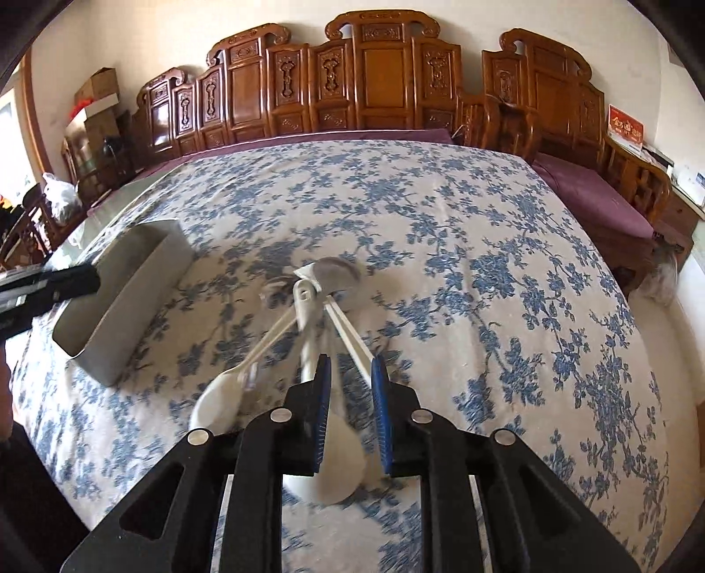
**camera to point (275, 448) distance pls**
6.5 centimeters.

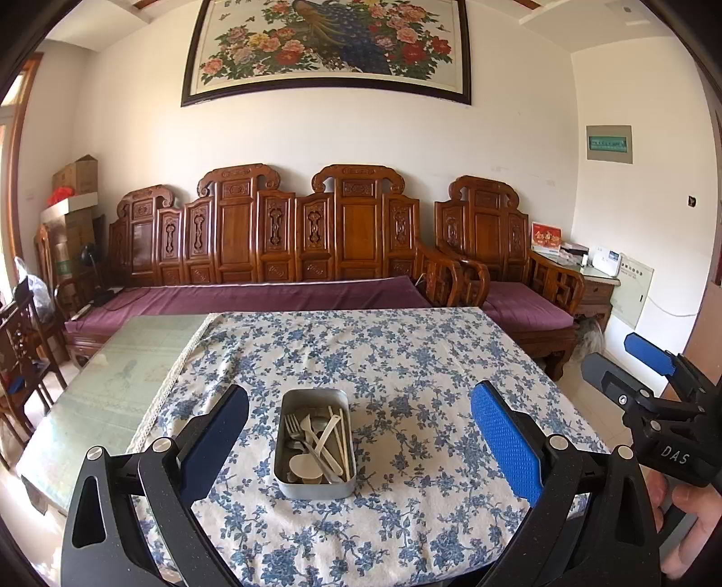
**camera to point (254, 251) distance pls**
145.2 centimeters.

